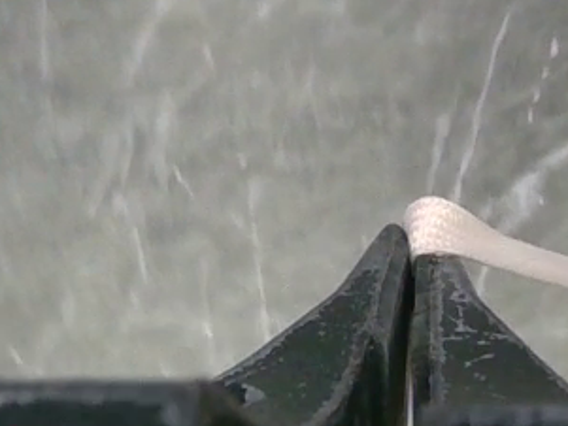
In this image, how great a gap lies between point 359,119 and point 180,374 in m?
0.126

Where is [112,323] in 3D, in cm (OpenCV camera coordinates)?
(-6.7, 4.4, 35.5)

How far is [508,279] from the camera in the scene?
1.074 ft

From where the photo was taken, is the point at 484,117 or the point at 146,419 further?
the point at 484,117

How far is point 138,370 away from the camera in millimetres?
354

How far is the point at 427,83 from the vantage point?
33.2cm

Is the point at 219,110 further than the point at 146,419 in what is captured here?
Yes

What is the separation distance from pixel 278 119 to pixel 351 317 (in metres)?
0.248

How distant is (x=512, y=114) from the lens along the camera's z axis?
12.86 inches

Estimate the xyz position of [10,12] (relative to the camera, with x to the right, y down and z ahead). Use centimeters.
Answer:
(-11.1, -8.4, 36.1)

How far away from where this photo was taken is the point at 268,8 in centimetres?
34.3

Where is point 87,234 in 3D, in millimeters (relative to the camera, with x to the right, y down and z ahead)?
(-77, 8, 357)

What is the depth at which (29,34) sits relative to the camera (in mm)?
360

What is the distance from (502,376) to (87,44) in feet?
1.003

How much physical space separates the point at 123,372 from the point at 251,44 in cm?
14.3

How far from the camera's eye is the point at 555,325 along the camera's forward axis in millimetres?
325

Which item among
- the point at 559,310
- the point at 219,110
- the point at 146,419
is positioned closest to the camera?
the point at 146,419

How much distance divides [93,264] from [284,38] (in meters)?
0.121

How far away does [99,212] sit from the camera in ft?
1.167

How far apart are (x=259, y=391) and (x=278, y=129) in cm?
26.8

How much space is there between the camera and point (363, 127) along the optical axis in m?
0.337

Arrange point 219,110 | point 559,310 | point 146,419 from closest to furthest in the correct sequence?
point 146,419
point 559,310
point 219,110
